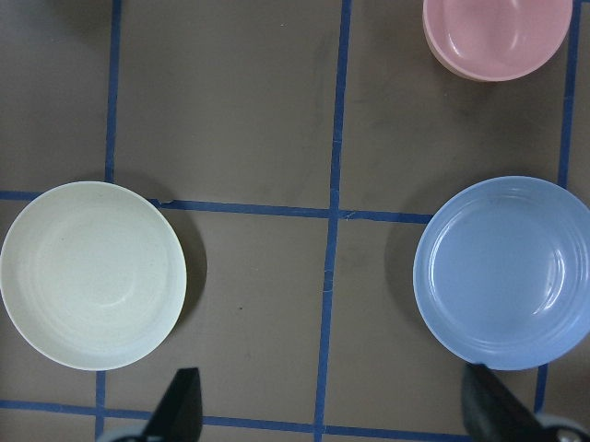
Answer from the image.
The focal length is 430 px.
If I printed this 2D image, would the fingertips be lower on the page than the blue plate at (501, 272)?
Yes.
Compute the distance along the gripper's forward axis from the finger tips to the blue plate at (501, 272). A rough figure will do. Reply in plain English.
12 inches along the approach axis.
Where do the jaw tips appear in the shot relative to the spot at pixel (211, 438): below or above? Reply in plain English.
In the shot, the jaw tips are above the spot at pixel (211, 438).
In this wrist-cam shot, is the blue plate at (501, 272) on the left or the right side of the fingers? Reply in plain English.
It's right for the blue plate at (501, 272).
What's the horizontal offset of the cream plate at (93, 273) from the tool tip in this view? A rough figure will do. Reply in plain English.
That's 9 inches to the left.
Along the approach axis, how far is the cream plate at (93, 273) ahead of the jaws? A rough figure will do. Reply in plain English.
Close to 12 inches.
